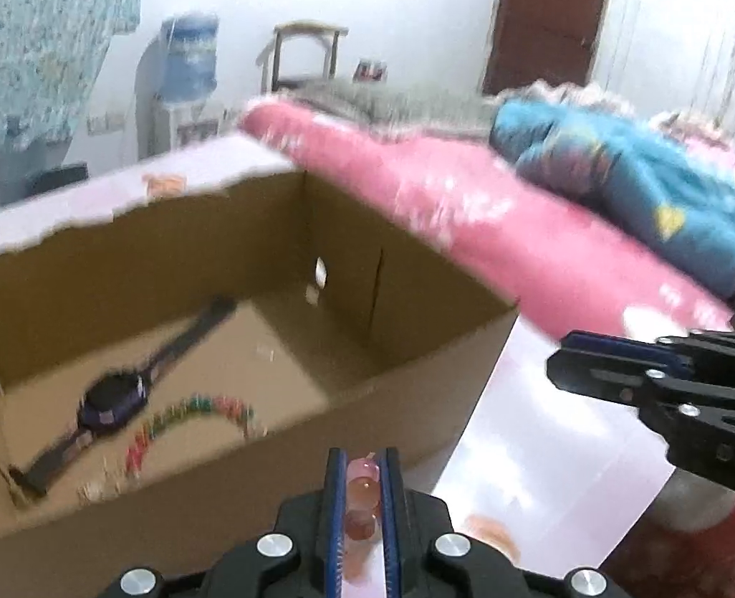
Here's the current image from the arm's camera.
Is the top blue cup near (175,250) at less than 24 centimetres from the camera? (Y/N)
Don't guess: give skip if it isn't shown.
skip

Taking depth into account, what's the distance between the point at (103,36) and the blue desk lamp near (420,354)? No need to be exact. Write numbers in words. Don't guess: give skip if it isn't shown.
skip

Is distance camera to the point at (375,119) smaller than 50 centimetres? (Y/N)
N.

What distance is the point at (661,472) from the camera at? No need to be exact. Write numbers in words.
Twenty-six centimetres.

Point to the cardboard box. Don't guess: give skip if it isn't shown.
(188,492)

